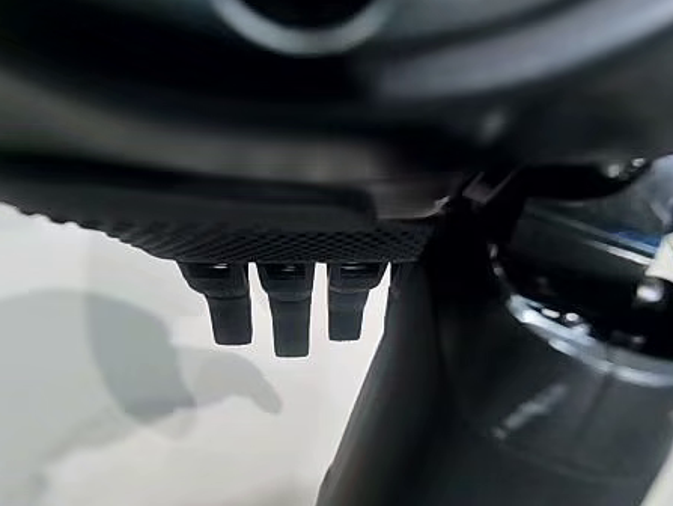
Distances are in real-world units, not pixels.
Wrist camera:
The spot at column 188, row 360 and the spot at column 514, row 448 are 0.187 m apart.
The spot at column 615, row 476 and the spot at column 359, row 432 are 0.042 m apart.
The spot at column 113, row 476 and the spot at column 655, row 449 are 0.203 m apart.
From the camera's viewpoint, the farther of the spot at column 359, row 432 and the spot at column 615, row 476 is the spot at column 359, row 432.
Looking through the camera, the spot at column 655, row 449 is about 0.060 m away.
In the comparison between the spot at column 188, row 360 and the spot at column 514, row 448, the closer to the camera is the spot at column 514, row 448.
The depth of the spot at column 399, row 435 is 0.072 m.
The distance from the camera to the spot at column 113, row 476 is 0.188 m.
